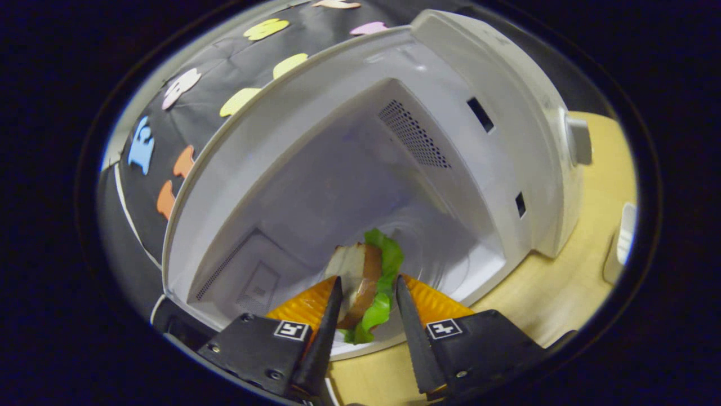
point (430, 300) depth estimate (m) = 0.087
point (495, 185) distance to camera (m) = 0.090
point (429, 321) depth estimate (m) = 0.067
3D dist point (408, 290) to point (410, 332) (m) = 0.037
